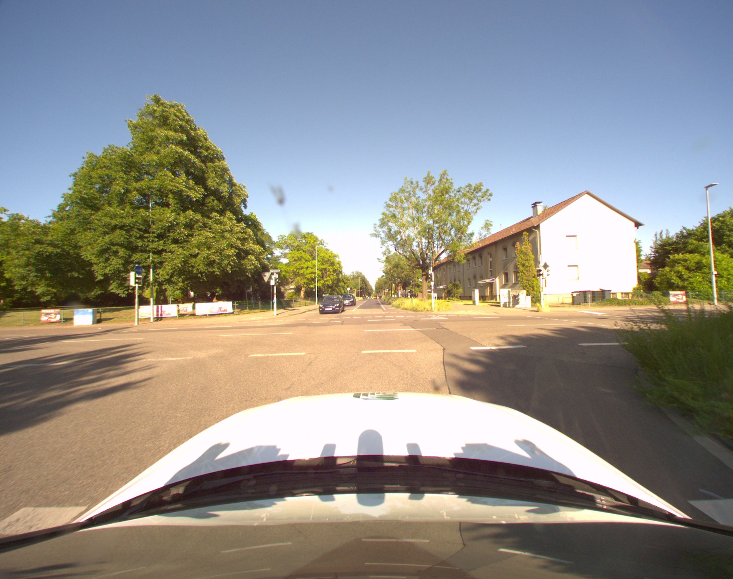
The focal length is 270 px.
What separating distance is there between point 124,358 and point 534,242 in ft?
97.1

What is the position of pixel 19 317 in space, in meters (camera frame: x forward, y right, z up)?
(20.28, -26.08, -2.17)

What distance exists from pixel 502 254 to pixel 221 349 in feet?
103

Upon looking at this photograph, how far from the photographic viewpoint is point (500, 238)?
31.3 meters

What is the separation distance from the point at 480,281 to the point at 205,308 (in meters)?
30.1

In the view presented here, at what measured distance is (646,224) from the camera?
2536cm

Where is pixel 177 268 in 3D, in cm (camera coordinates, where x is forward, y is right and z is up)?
(1894, -1341, 133)

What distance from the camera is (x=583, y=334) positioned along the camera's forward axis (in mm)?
8960

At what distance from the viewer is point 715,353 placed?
11.2 feet

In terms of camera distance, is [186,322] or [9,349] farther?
[186,322]

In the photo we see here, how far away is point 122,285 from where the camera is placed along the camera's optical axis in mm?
19261

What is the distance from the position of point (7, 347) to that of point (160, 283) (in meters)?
10.4

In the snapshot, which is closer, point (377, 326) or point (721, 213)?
point (377, 326)

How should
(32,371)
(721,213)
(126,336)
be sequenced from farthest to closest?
(721,213)
(126,336)
(32,371)

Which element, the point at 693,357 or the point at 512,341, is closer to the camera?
the point at 693,357

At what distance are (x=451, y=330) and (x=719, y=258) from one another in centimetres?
2619

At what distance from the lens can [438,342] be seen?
8.22m

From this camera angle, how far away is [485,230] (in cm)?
2585

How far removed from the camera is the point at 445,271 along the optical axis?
168 ft

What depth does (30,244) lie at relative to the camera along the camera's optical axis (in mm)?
16324

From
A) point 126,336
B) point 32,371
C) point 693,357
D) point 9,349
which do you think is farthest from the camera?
point 126,336

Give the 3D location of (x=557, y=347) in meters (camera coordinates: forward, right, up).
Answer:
(7.06, 4.78, -1.51)

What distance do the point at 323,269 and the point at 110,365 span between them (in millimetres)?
38669
